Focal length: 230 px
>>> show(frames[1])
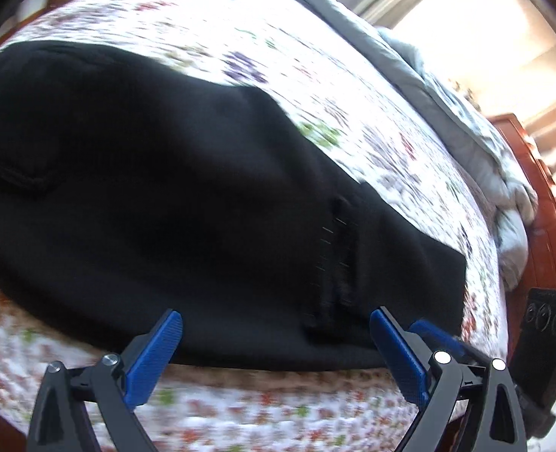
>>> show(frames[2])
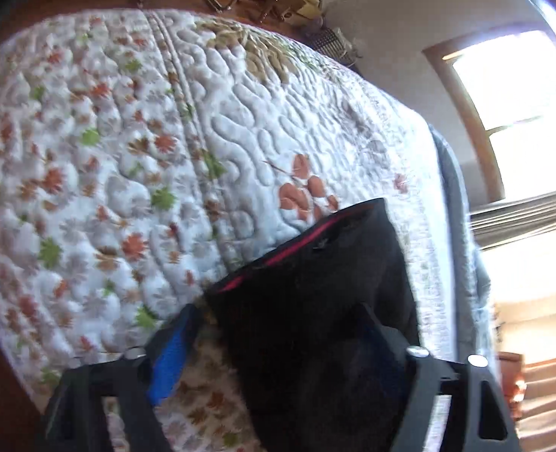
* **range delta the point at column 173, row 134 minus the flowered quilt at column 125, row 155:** 2.0 cm
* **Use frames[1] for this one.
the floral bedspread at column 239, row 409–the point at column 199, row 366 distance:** 4.2 cm
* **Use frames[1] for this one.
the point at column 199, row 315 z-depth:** 11.4 cm
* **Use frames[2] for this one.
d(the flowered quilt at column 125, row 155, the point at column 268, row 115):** 11.6 cm
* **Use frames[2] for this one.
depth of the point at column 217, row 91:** 14.4 cm
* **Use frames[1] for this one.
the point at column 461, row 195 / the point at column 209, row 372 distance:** 76.9 cm
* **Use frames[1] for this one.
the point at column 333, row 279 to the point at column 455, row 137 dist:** 90.5 cm
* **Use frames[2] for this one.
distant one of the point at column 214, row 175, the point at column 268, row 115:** The point at column 268, row 115
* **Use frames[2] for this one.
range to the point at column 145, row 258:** 9.9 cm
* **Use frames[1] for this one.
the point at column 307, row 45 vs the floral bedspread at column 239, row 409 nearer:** The floral bedspread at column 239, row 409
